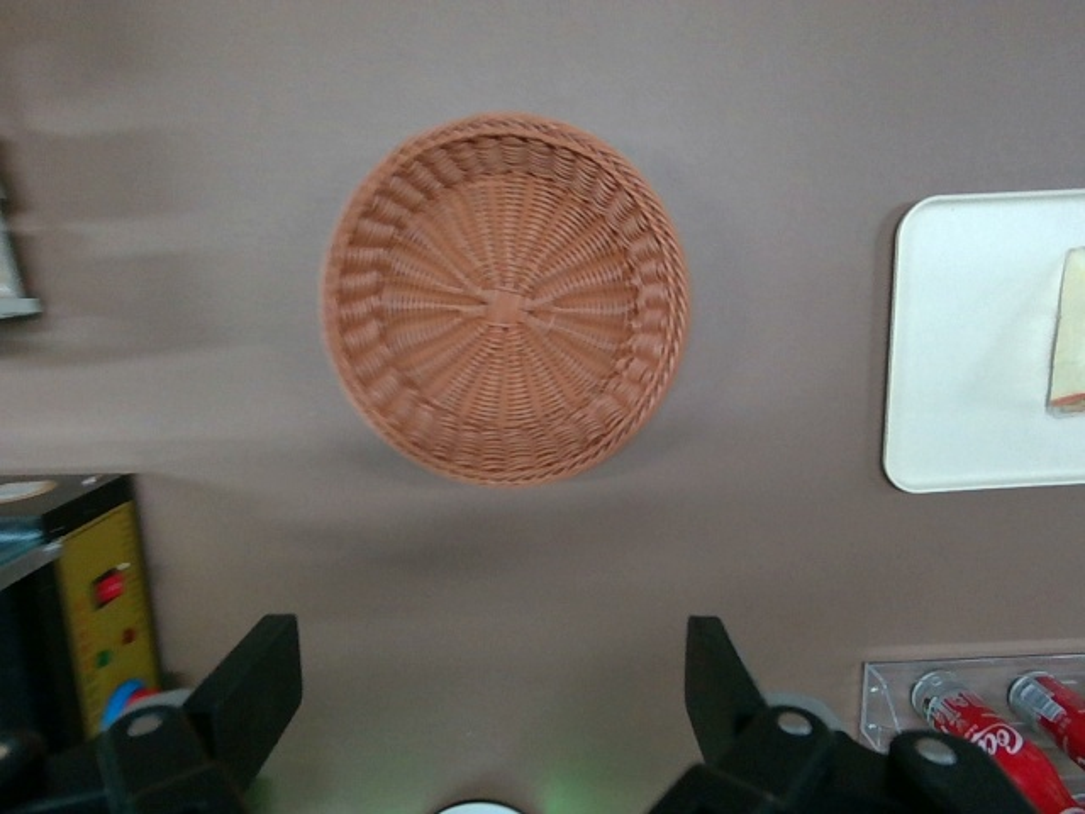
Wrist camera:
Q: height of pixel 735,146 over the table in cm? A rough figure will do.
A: approx. 0 centimeters
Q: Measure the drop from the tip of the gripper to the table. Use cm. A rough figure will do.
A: approx. 43 centimeters
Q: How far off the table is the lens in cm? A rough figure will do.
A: approx. 58 centimeters
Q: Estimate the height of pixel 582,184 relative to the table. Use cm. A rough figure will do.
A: approx. 3 centimeters
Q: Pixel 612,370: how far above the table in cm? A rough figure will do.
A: approx. 2 centimeters
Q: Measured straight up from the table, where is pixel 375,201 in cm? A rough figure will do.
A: approx. 5 centimeters
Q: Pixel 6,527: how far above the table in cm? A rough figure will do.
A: approx. 11 centimeters
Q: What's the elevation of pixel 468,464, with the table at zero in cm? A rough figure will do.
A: approx. 5 centimeters
